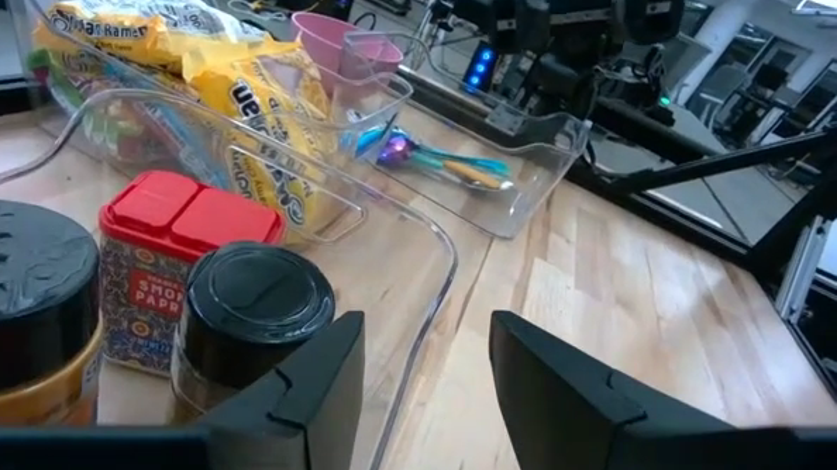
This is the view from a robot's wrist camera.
Q1. Compute the x-y correction (gripper frame, no approach) needed to point the gripper at the yellow Maruchan ramen packet at pixel x=147, y=27. [metres] Just the number. Use signs: + is right and down.
A1. [-0.158, -0.088]

Q2. If the hand keeps moving straight where it points, how far until the fingertips are level with the yellow Maruchan ramen packet at pixel x=147, y=27 in metres? Just the number.
A2. 0.207

